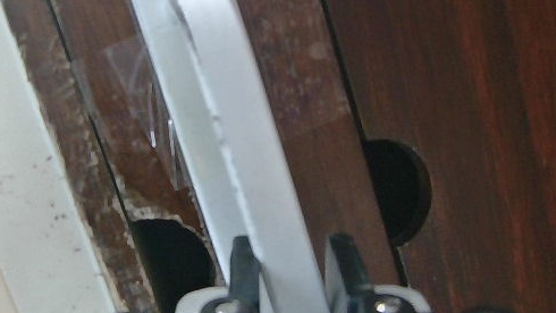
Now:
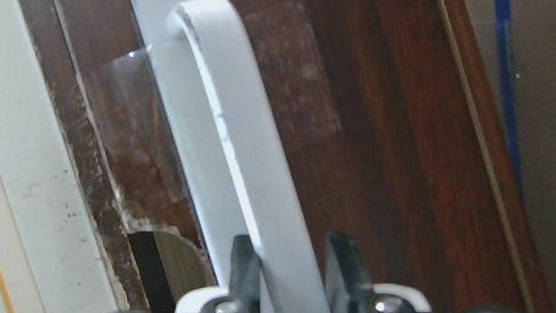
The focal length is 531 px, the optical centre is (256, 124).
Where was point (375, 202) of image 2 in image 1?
[468, 192]
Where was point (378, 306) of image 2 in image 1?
on the gripper
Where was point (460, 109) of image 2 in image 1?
out of view
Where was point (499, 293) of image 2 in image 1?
out of view
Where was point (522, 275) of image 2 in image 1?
out of view
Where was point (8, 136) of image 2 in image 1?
out of view
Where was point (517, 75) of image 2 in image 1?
out of view
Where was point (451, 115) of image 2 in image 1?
out of view
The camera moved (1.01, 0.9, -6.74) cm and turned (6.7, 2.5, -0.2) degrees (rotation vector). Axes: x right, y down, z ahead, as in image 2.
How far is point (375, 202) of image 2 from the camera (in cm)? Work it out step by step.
In image 1: (468, 192)
Lens distortion: small
Corrected for the turn = (468, 192) rotated by (-6.7, -2.5, 0.2) degrees = (446, 255)
Disparity in x = 446 - 375 = 71 px
Pixels from centre = 446 - 256 = 190 px
Depth = (focal length * move right - pixels from centre * move ahead) / disparity = (531 * 1.01 - 190 * (-6.74)) / 71 = (536.31 - (-1280.6)) / 71 = 1816.91 / 71 = 25.6 cm
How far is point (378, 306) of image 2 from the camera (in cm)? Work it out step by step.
In image 1: it moves with the camera, so can't triangulate
Estimated depth: about 10.9 cm
